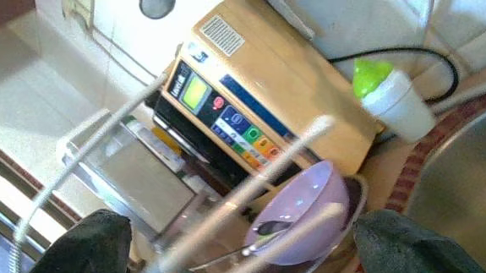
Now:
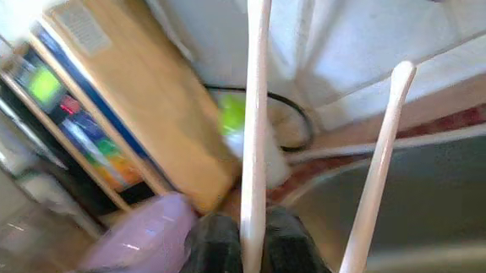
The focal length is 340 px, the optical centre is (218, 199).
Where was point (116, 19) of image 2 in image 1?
[244, 19]
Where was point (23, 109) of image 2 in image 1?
[177, 117]
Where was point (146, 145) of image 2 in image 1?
[287, 123]
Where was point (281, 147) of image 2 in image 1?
[424, 99]
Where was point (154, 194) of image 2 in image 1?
[300, 169]
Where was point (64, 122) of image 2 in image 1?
[212, 119]
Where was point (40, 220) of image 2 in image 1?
[202, 206]
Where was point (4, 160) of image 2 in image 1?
[168, 164]
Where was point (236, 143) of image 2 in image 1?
[373, 103]
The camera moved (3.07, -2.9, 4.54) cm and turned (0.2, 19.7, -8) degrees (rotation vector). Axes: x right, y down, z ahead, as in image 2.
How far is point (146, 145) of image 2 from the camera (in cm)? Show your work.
Match in image 1: (287, 123)
Lens distortion: small
With the camera's turn undone = (287, 123) rotated by (-0.2, -19.7, 8) degrees = (179, 127)
Parallax in x = 179 − 146 = 33 px
Pixels from centre = 179 − 218 = -39 px
Depth = (focal length × move right − pixels from centre × move ahead) / parallax = (340 × 3.07 − (-39) × 4.54) / 33 = (1043.8 − (-177.06)) / 33 = 1220.86 / 33 = 37.0 cm
